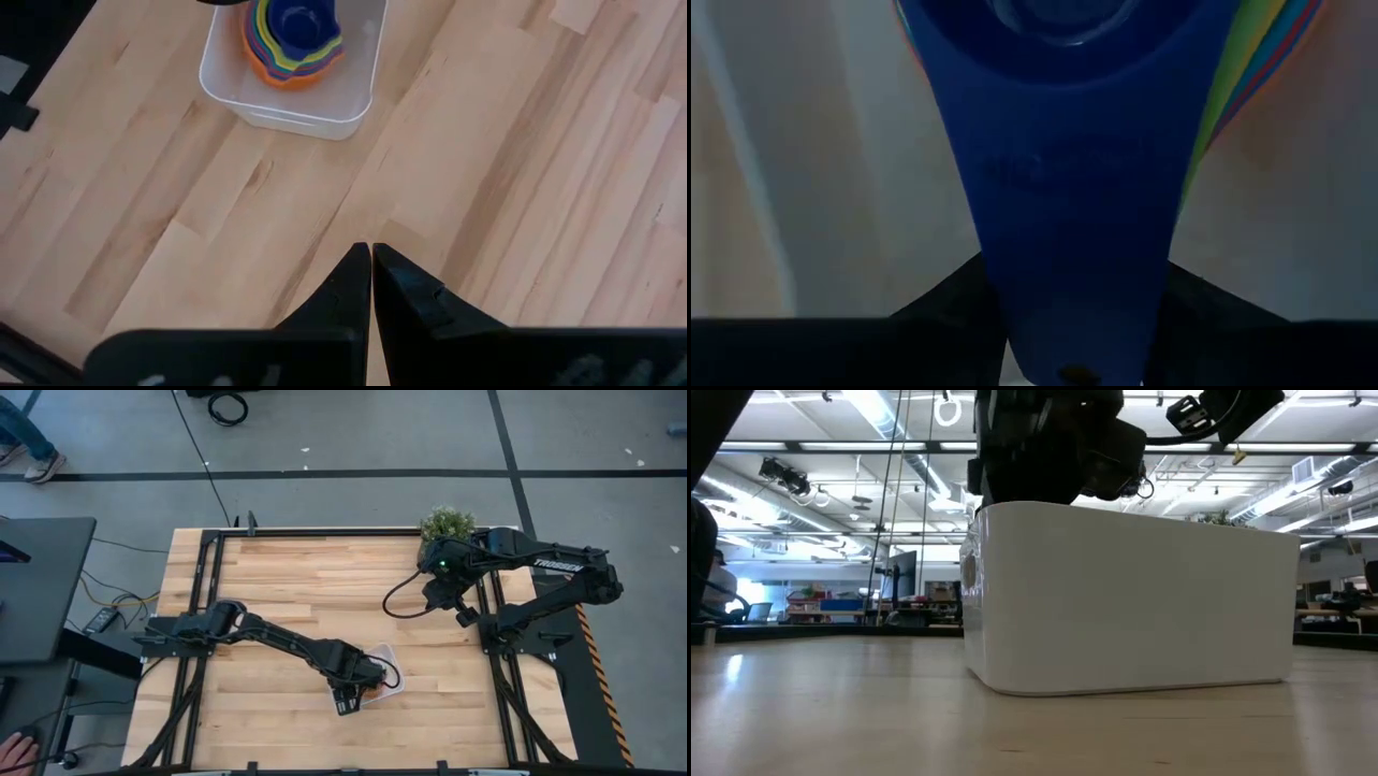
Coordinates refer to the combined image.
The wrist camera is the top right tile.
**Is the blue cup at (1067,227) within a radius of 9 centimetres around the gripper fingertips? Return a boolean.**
true

